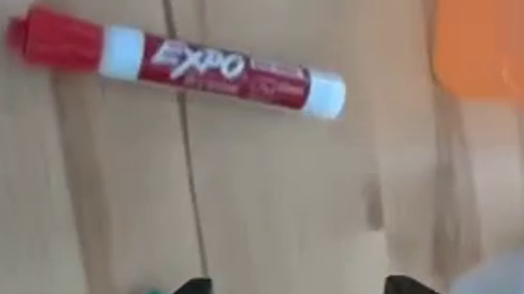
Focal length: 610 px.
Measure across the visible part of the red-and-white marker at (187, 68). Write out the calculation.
Physical size ≈ 12.1 cm
Endpoints: (8, 28), (343, 104)
Size in the image = √((343 - 8)² + (104 - 28)²) = 344 px
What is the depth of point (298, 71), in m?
0.224
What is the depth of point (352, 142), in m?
0.257
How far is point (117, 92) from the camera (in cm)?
21.1
